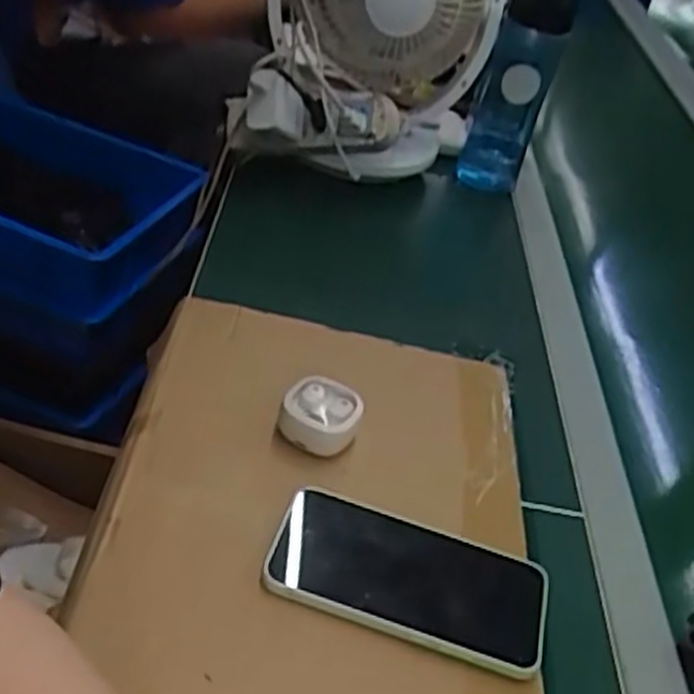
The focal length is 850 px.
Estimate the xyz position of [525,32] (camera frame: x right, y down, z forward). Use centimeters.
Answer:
(18.7, -33.0, 89.3)

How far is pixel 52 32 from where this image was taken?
63.14 inches

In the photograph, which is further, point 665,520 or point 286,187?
point 665,520

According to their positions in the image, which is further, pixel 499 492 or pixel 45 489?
pixel 45 489

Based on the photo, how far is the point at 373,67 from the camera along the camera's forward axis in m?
0.905

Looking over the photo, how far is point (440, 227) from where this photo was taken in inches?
34.69

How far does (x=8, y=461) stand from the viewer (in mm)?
1065

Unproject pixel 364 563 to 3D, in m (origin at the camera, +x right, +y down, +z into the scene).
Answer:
(0.010, 0.124, 0.487)

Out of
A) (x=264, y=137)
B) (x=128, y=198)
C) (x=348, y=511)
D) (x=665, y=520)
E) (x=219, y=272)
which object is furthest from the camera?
(x=665, y=520)

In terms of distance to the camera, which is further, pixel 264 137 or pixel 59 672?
pixel 264 137

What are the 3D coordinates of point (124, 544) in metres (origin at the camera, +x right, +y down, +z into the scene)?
(-0.124, 0.111, 0.481)

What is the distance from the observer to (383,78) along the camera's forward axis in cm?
92.0

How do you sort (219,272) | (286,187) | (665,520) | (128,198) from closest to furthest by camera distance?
(286,187)
(219,272)
(128,198)
(665,520)

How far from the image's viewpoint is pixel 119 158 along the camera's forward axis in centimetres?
115.5

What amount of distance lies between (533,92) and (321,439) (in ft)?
1.846

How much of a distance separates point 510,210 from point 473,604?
51.0 cm

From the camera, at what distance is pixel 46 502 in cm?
108.0

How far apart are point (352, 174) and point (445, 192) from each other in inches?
4.58

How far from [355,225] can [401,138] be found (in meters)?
0.116

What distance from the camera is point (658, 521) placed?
1439 mm

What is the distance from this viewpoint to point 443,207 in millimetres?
887

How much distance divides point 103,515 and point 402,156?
0.513 m

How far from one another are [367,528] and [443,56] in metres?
0.594
